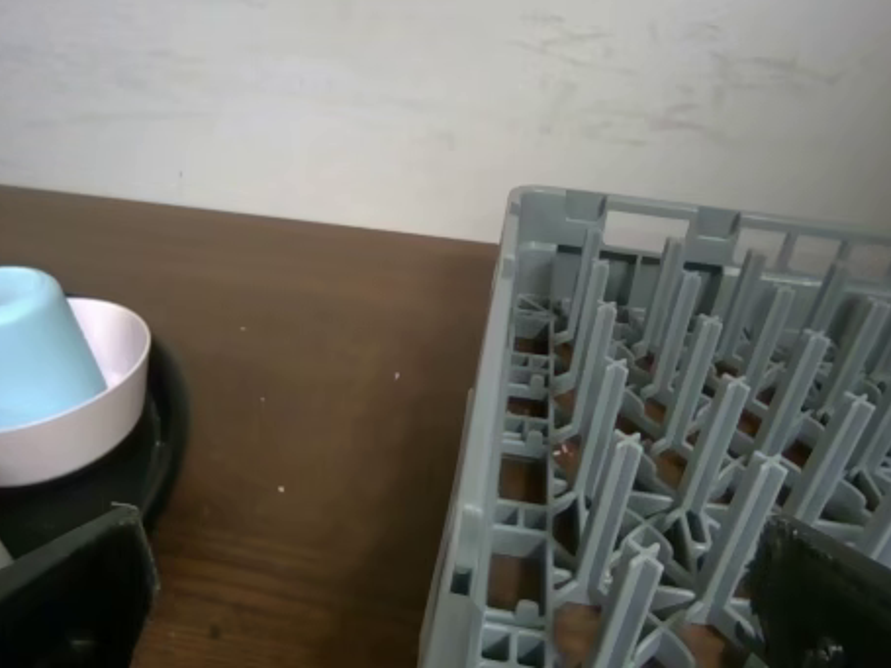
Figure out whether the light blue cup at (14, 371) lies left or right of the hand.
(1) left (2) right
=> 1
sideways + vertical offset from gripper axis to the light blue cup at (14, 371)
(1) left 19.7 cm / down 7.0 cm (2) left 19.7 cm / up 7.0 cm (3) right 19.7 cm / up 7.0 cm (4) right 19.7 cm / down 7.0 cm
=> 1
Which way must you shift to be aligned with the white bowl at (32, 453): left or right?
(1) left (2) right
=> 1
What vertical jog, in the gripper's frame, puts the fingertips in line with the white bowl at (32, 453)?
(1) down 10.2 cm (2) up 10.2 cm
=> 1
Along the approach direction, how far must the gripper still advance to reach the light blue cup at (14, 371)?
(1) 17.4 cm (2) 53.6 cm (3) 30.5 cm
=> 1
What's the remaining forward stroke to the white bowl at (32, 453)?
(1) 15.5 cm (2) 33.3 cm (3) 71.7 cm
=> 1
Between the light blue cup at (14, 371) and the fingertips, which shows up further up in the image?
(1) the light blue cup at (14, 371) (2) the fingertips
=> 1
